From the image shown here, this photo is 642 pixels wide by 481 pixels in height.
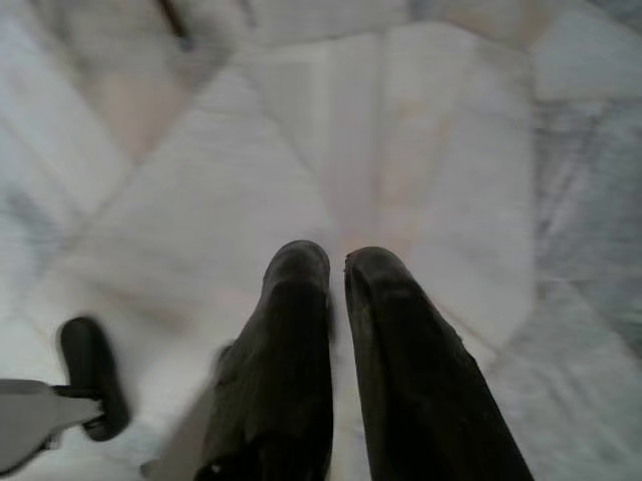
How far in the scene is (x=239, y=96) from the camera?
0.633 meters

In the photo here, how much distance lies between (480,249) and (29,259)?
718 mm

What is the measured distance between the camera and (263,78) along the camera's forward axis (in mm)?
633

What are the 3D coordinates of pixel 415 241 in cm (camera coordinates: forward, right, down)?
(64.7, 15.2, 1.1)

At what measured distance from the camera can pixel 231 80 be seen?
631 mm

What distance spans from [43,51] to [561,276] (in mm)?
897

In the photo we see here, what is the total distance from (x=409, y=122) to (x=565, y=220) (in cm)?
31.2

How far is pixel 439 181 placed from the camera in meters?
0.649

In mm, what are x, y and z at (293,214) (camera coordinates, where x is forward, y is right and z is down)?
(642, -44, -31)

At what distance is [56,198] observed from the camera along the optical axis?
62.9cm

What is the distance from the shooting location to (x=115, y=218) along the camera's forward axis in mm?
632

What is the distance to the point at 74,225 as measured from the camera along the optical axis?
63.1cm

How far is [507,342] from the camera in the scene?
652mm

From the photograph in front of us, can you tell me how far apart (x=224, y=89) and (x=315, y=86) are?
14.3cm

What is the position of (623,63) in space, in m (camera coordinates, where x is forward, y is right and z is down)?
(0.785, 0.591, -0.334)

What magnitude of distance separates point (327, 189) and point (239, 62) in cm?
24.3

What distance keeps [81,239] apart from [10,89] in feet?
0.837

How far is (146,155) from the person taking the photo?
630mm
